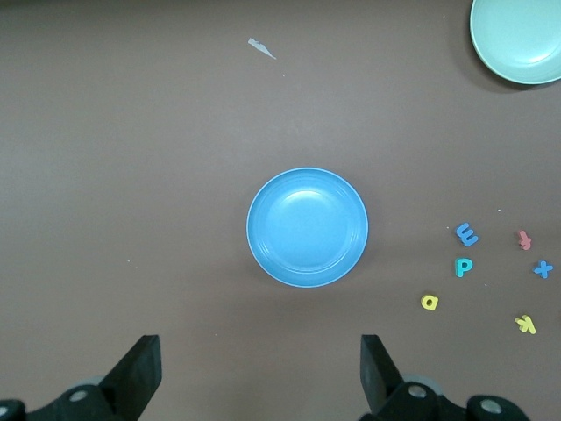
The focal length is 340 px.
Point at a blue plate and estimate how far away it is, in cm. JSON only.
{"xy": [308, 227], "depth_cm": 57.2}
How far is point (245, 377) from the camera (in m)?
0.610
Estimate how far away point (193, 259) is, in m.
0.594
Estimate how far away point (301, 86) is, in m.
0.558
